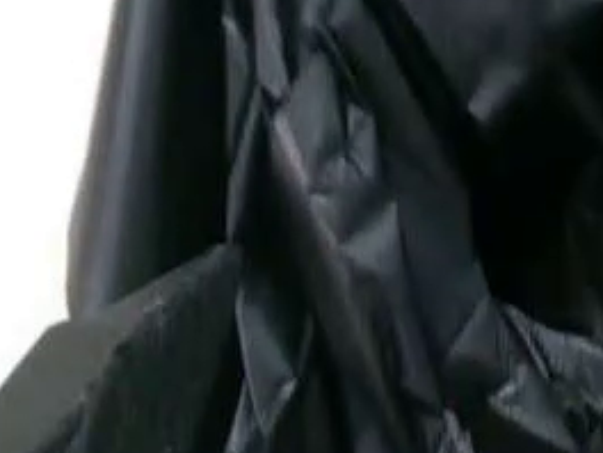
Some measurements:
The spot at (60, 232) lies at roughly 261 mm from the camera.
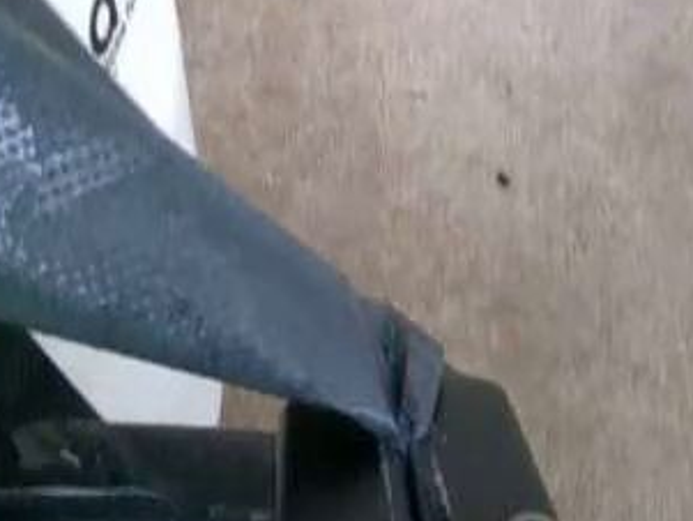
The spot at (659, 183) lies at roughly 404 mm from the camera.
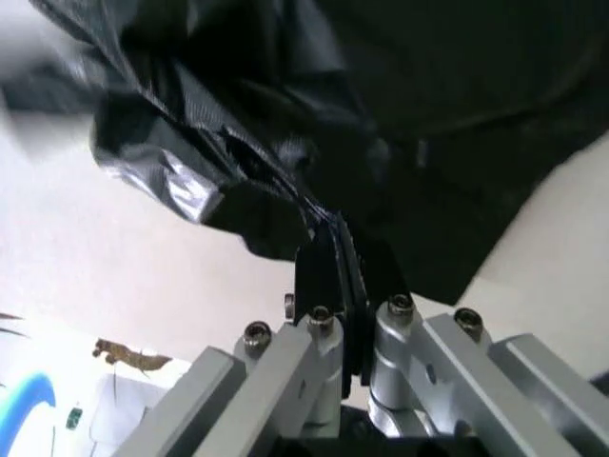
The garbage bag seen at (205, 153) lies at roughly 208 mm from the camera.
